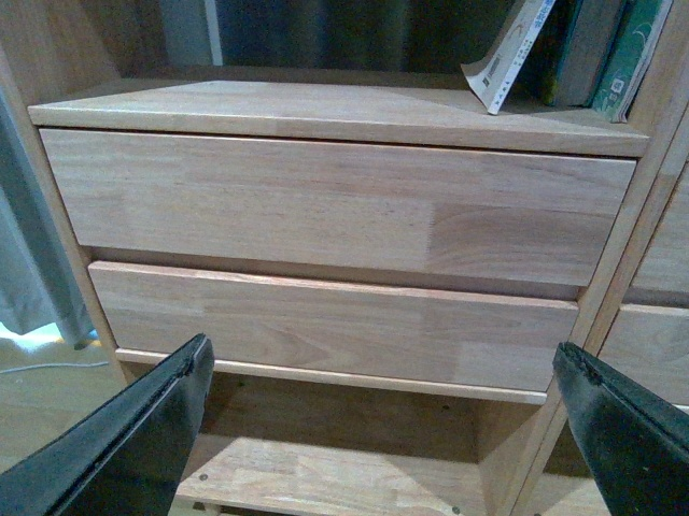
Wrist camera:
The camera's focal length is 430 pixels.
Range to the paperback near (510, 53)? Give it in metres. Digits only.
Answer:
0.39
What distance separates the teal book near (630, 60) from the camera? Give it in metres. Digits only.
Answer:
0.37
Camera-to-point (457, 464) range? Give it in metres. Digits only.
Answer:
0.77
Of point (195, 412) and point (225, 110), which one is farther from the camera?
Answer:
point (225, 110)
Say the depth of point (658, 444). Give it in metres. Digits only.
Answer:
0.07
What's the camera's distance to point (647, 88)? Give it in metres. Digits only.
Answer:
0.35
